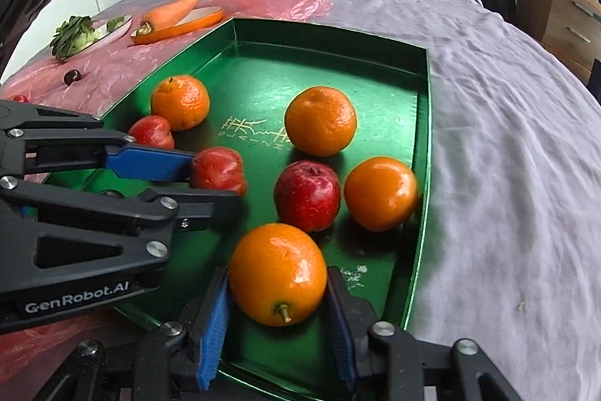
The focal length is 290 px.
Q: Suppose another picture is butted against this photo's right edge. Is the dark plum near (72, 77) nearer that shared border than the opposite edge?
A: No.
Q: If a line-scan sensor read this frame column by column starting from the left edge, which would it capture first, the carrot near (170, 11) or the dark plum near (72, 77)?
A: The dark plum.
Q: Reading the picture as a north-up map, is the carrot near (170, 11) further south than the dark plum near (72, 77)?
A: No.
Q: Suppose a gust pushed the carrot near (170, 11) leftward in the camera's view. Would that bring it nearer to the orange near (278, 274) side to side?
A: No.
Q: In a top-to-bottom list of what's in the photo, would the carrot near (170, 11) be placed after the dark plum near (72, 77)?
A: No.
